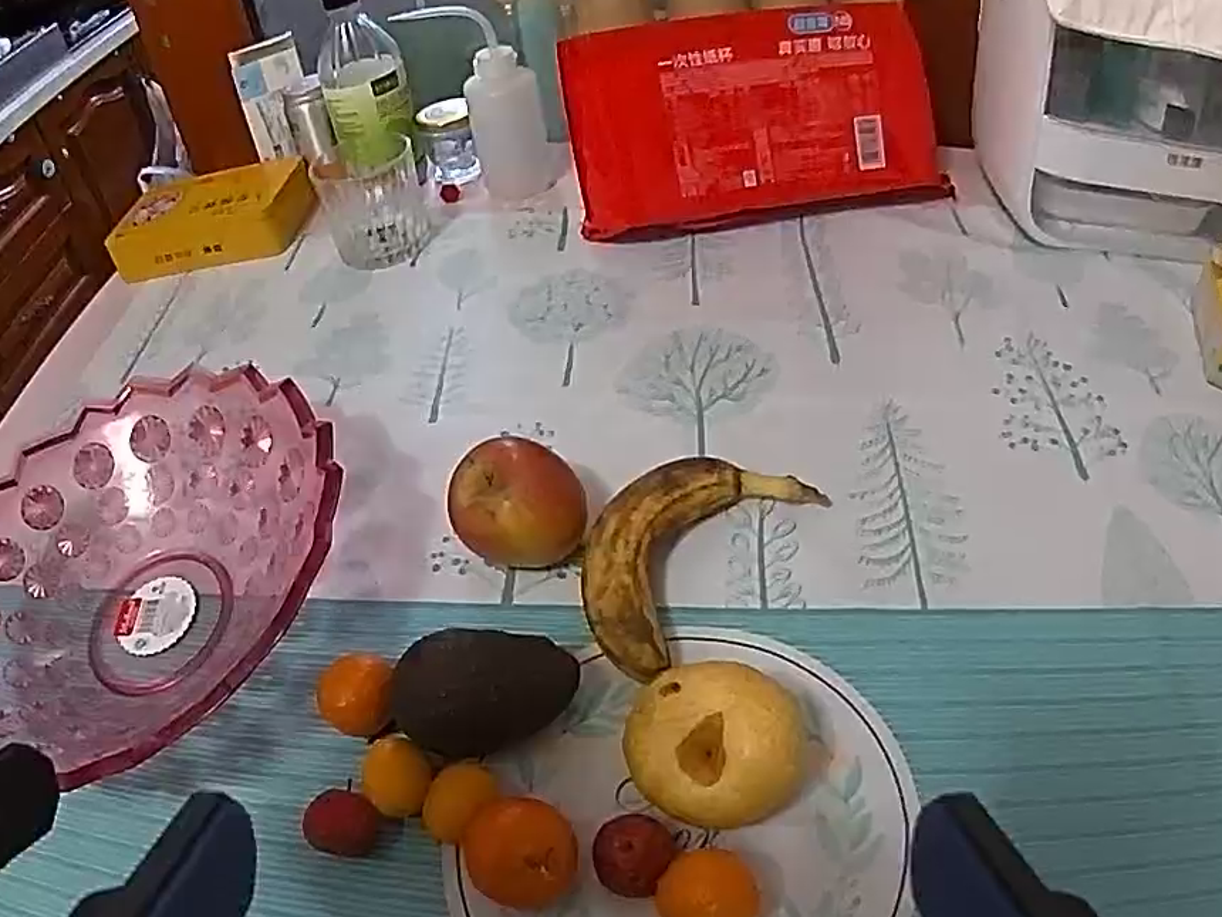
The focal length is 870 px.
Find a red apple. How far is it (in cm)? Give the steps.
Position in the image: (512, 498)
Endpoints: (446, 502), (586, 502)
Size in pixels = 586 - 446 = 140 px
True size: about 6.8 cm
Distance = focal length * true size / size in pixels = 870 * 6.8 / 140 = 42.3 cm
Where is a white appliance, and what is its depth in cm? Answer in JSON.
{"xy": [1160, 36], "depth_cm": 38.9}
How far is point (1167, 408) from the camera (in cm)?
46.3
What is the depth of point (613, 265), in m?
0.61
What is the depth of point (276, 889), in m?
0.35
